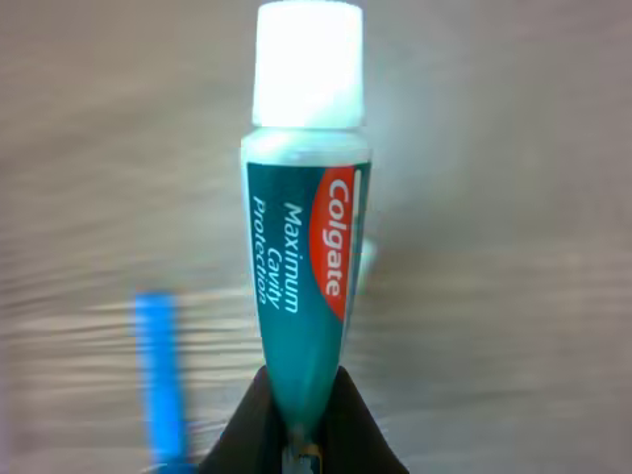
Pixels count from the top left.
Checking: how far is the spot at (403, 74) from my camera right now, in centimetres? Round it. roughly 22 centimetres
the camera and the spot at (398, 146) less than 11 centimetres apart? no
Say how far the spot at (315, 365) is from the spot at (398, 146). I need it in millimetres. roughly 172 millimetres
